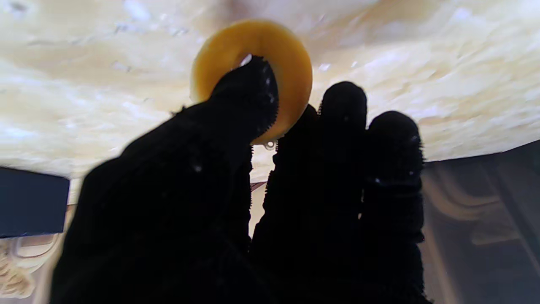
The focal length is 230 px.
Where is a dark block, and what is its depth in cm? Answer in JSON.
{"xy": [34, 192], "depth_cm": 29.3}
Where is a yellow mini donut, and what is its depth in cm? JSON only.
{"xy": [255, 37], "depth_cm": 9.8}
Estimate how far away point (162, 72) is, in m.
0.13
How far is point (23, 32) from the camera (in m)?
0.10
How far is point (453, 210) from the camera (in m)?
0.47
